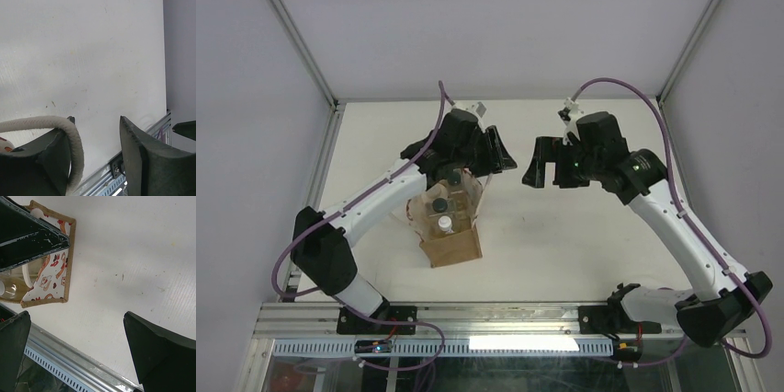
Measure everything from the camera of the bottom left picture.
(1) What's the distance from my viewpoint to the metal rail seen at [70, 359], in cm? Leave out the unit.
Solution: 46.7
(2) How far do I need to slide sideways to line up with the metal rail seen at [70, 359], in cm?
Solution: 2.4 to the left
